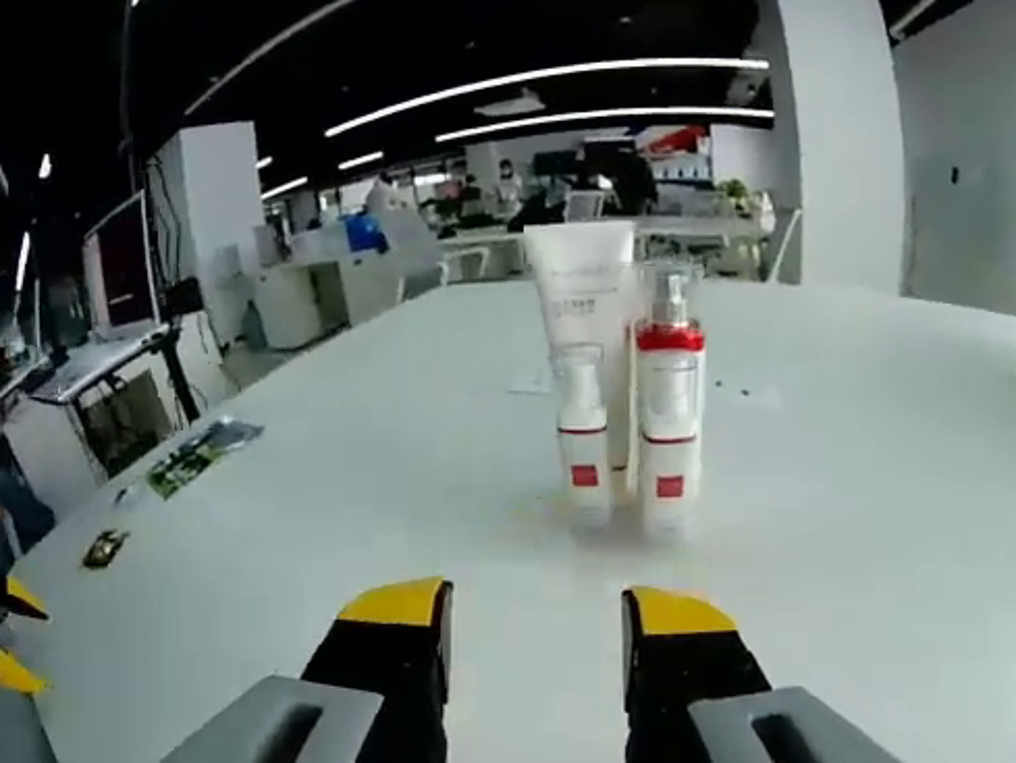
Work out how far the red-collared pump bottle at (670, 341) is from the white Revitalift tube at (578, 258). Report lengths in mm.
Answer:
About 66 mm apart.
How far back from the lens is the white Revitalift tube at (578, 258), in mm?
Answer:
Somewhere near 231 mm.
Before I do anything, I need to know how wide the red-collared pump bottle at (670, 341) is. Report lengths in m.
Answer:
About 0.034 m.
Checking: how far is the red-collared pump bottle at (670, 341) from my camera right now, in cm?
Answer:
That's 22.4 cm.
